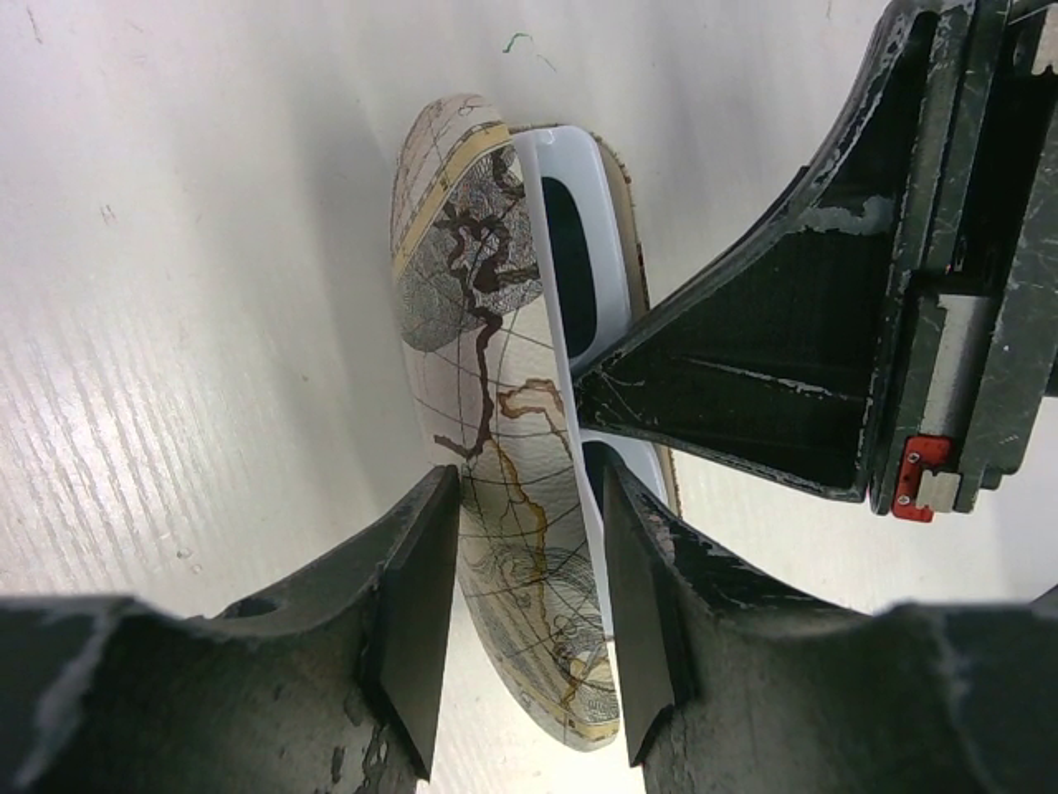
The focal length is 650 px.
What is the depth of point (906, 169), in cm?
11.7
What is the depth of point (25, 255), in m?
0.155
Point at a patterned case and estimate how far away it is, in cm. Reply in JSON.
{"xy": [480, 356], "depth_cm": 13.0}
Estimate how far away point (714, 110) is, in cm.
22.8
